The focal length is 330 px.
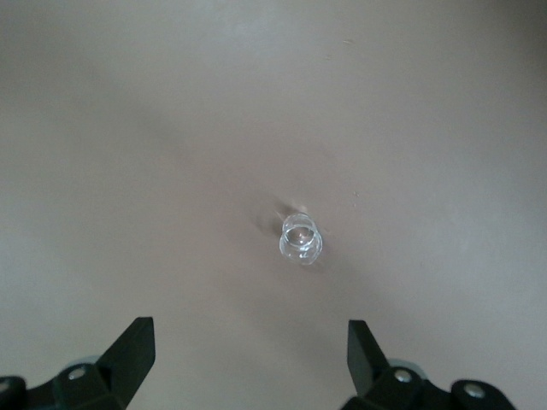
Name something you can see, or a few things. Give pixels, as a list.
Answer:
- glass (301, 238)

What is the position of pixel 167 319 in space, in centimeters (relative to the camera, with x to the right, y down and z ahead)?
(-15.6, 16.3, 47.2)

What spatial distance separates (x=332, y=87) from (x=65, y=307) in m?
0.479

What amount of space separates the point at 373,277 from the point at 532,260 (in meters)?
0.204

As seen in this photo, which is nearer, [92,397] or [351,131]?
[92,397]

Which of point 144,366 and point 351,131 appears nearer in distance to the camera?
point 144,366

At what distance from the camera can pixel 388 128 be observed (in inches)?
15.66

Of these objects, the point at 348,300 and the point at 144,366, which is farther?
the point at 348,300

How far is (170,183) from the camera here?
42.7cm

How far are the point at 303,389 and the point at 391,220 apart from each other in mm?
282

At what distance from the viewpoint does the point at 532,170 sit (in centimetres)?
40.1

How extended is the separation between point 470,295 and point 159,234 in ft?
1.399

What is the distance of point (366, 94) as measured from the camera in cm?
39.0

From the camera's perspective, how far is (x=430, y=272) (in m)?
0.437

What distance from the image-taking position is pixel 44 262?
0.462m

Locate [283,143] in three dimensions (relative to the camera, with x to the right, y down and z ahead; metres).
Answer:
(0.009, -0.077, 0.408)

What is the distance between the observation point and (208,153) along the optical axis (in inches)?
16.35

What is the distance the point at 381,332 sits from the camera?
46.1 centimetres
